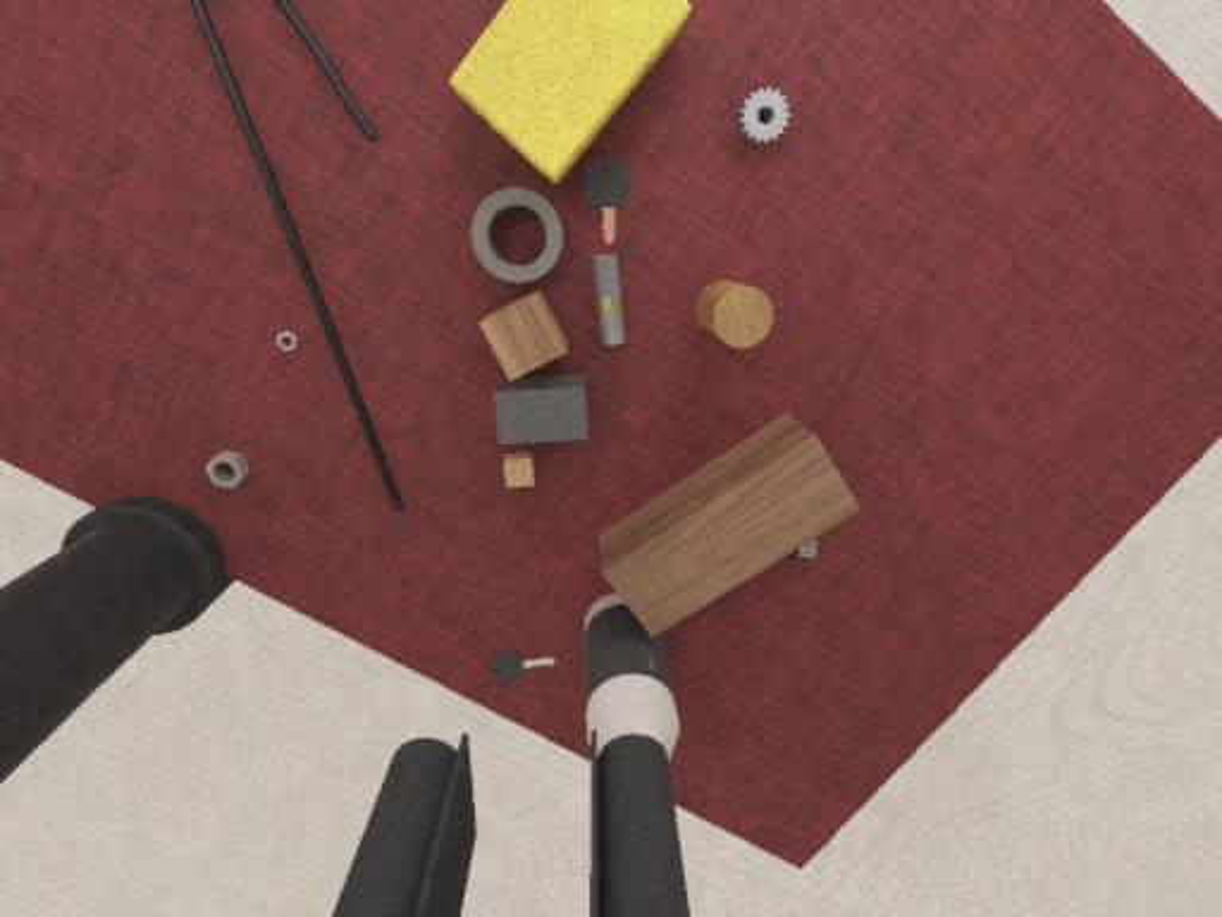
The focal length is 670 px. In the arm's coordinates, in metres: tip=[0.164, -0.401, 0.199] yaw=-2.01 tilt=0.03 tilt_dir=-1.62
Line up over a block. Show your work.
Block: pixel (540, 409)
Where the gripper would land: (562, 399)
Error right in the image ≈ -0.013 m
Error up in the image ≈ -0.006 m
Image right, in the arm's axes = (cos(yaw), sin(yaw)) = (cos(-2.01), sin(-2.01)) = (-0.425, -0.905)
Image up, in the arm's axes = (-sin(yaw), cos(yaw)) = (0.905, -0.425)
Move = error right × image right + error up × image up = -0.013 × (-0.425, -0.905) + (-0.006) × (0.905, -0.425) = (0.000, 0.014) m
Target = tip + move = (0.164, -0.401) + (0.000, 0.014) = (0.164, -0.387) m
Distance to move = √(0.000² + 0.014²) = 0.014 m
Already lined up (within 0.02 m)? 0.014 < 0.02, so yes
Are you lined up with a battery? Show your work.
Battery: pixel (609, 299)
Where the gripper would land: (562, 399)
Error right in the image ≈ 0.028 m
Error up in the image ≈ 0.052 m
Image right, in the arm's axes = (cos(yaw), sin(yaw)) = (cos(-2.01), sin(-2.01)) = (-0.425, -0.905)
Image up, in the arm's axes = (-sin(yaw), cos(yaw)) = (0.905, -0.425)
Move = error right × image right + error up × image up = 0.028 × (-0.425, -0.905) + 0.052 × (0.905, -0.425) = (0.035, -0.047) m
Target = tip + move = (0.164, -0.401) + (0.035, -0.047) = (0.199, -0.448) m
Distance to move = √(0.035² + (-0.047)²) = 0.059 m
Lined up (within 0.02 m)? 0.059 ≥ 0.02, so no
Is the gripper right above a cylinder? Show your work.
Cylinder: pixel (736, 314)
Where the gripper would land: (562, 399)
Error right in the image ≈ 0.092 m
Error up in the image ≈ 0.048 m
Image right, in the arm's axes = (cos(yaw), sin(yaw)) = (cos(-2.01), sin(-2.01)) = (-0.425, -0.905)
Image up, in the arm's axes = (-sin(yaw), cos(yaw)) = (0.905, -0.425)
Move = error right × image right + error up × image up = 0.092 × (-0.425, -0.905) + 0.048 × (0.905, -0.425) = (0.004, -0.104) m
Target = tip + move = (0.164, -0.401) + (0.004, -0.104) = (0.168, -0.505) m
Distance to move = √(0.004² + (-0.104)²) = 0.104 m
Lined up (within 0.02 m)? 0.104 ≥ 0.02, so no
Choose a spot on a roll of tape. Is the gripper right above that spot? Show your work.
Roll of tape: pixel (485, 235)
Where the gripper would land: (562, 399)
Error right in the image ≈ -0.039 m
Error up in the image ≈ 0.086 m
Image right, in the arm's axes = (cos(yaw), sin(yaw)) = (cos(-2.01), sin(-2.01)) = (-0.425, -0.905)
Image up, in the arm's axes = (-sin(yaw), cos(yaw)) = (0.905, -0.425)
Move = error right × image right + error up × image up = -0.039 × (-0.425, -0.905) + 0.086 × (0.905, -0.425) = (0.094, -0.001) m
Target = tip + move = (0.164, -0.401) + (0.094, -0.001) = (0.258, -0.402) m
Distance to move = √(0.094² + (-0.001)²) = 0.094 m
Lined up (within 0.02 m)? 0.094 ≥ 0.02, so no
